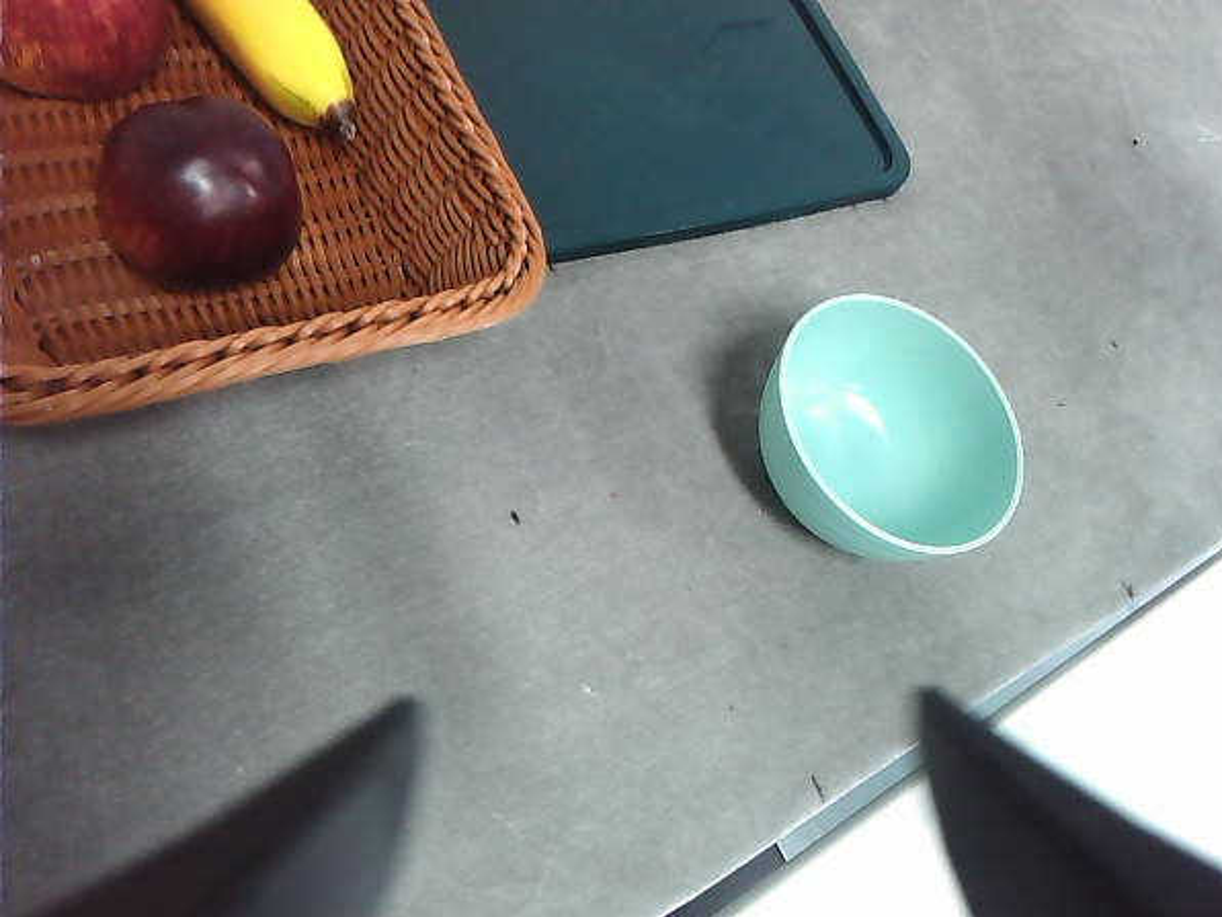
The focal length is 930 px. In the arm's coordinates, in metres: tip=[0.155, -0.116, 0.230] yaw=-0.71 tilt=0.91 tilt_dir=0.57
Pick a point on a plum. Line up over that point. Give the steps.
Plum: pixel (201, 187)
Going straight down, the gripper lands at: (441, 887)
Offset right in the image ≈ -0.106 m
Offset up in the image ≈ 0.187 m
Image right, in the arm's axes = (cos(yaw), sin(yaw)) = (cos(-0.71), sin(-0.71)) = (0.758, -0.652)
Image up, in the arm's axes = (-sin(yaw), cos(yaw)) = (0.652, 0.758)
Move = offset right * image right + offset up * image up = -0.106 * (0.758, -0.652) + 0.187 * (0.652, 0.758) = (0.042, 0.211) m
New position = tip + move = (0.155, -0.116) + (0.042, 0.211) = (0.197, 0.095) m
Distance to move = sqrt(0.042^2 + 0.211^2) = 0.215 m
Already lined up (within 0.02 m)? 0.215 >= 0.02, so no
